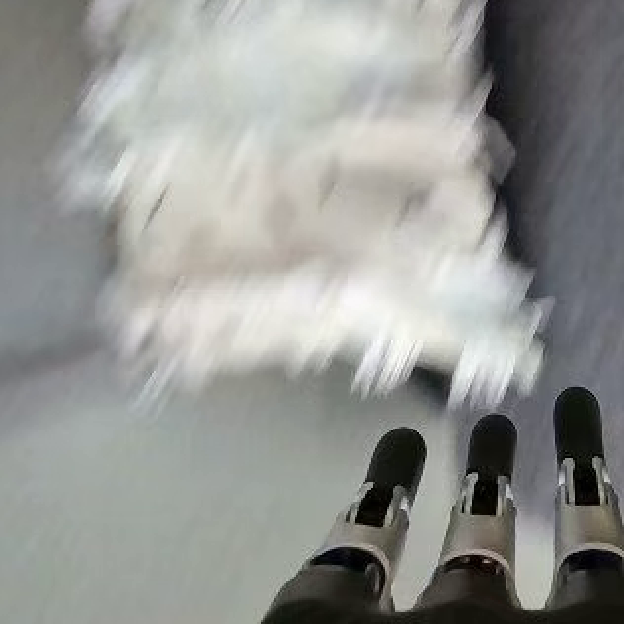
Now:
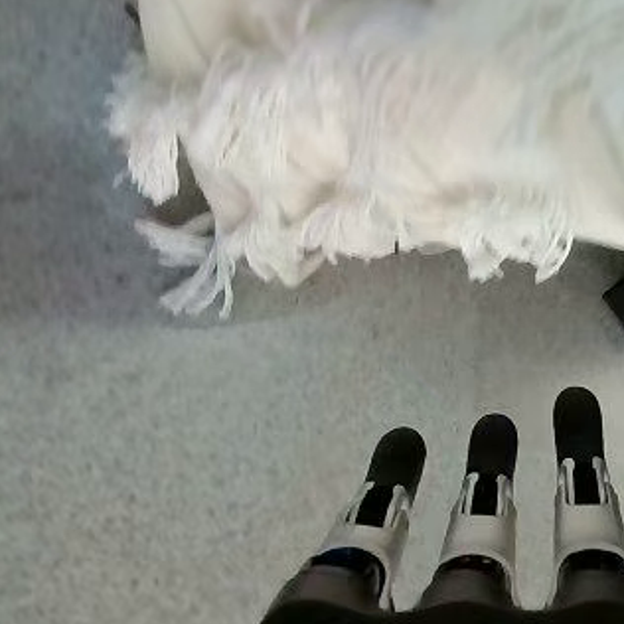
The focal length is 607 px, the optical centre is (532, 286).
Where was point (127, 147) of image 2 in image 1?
[106, 339]
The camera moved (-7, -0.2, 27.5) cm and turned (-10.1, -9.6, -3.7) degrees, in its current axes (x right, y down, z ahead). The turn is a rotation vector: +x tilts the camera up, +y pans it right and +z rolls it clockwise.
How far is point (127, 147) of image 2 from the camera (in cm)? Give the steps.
Match in image 1: (106, 339)
Lens distortion: small
With the camera's turn undone = (106, 339) rotated by (10.1, 9.6, 3.7) degrees = (243, 210)
Parallax in x = 243 − 127 = 116 px
Pixels from centre = 243 − 532 = -289 px
Depth = (focal length × move right − pixels from centre × move ahead) / parallax = (607 × (-7) − (-289) × 27.5) / 116 = (-4249 − (-7947.5)) / 116 = 3698.5 / 116 = 31.9 cm
